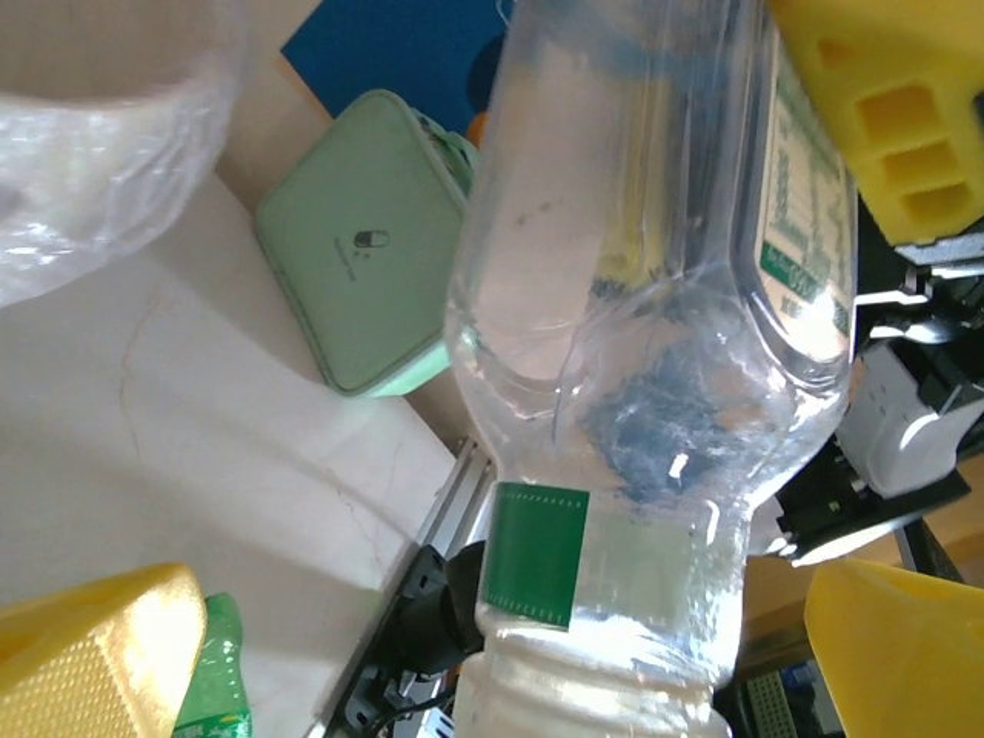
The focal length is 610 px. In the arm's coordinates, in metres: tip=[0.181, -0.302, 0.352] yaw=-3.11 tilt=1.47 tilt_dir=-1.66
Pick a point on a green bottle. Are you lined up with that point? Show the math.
Green bottle: at (217, 708)
Spot straight below the gripper: (502, 593)
Offset right in the picture: about 0.084 m, after correcting for the viewing angle (in raw pixels, the point is left of the landing spot)
Offset up in the picture: about 0.102 m, after correcting for the viewing angle (in raw pixels, the point is below the landing spot)
Picture right, in the arm's axes = (cos(yaw), sin(yaw)) = (cos(-3.11), sin(-3.11)) = (-1.000, -0.032)
Picture up, in the arm's axes = (-sin(yaw), cos(yaw)) = (0.032, -1.000)
Move = offset right * picture right + offset up * picture up = 0.084 * (-1.000, -0.032) + 0.102 * (0.032, -1.000) = (-0.081, -0.105) m
Target = tip + move = (0.181, -0.302) + (-0.081, -0.105) = (0.100, -0.407) m
Distance to move = sqrt((-0.081)^2 + (-0.105)^2) = 0.133 m
Lined up (within 0.02 m)? 0.133 >= 0.02, so no
